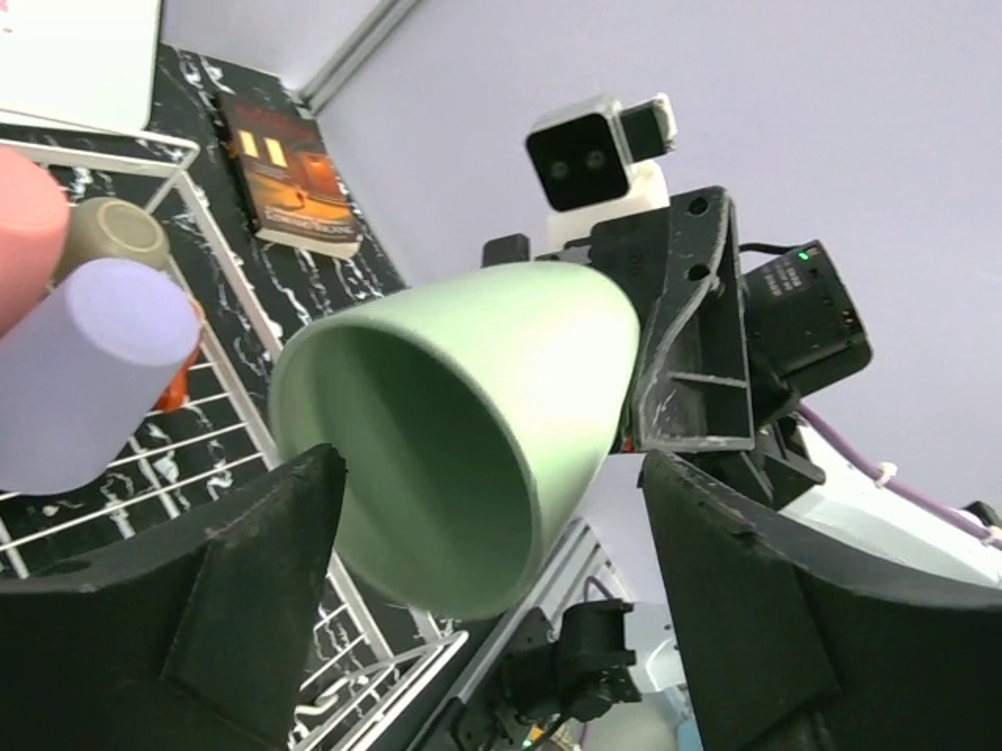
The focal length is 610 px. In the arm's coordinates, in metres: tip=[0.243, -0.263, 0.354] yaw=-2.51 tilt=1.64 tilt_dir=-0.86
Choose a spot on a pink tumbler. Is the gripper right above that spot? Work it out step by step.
Pink tumbler: pixel (33, 202)
Going straight down, the gripper lands at: (495, 460)
Offset right in the image ≈ -0.135 m
Offset up in the image ≈ 0.183 m
Image right, in the arm's axes = (cos(yaw), sin(yaw)) = (cos(-2.51), sin(-2.51)) = (-0.807, -0.590)
Image up, in the arm's axes = (-sin(yaw), cos(yaw)) = (0.590, -0.807)
Move = offset right × image right + offset up × image up = -0.135 × (-0.807, -0.590) + 0.183 × (0.590, -0.807) = (0.217, -0.068) m
Goal = tip + move = (0.243, -0.263) + (0.217, -0.068) = (0.460, -0.331) m
Length of the move = √(0.217² + (-0.068)²) = 0.227 m
Lined up (within 0.02 m)? 0.227 ≥ 0.02, so no
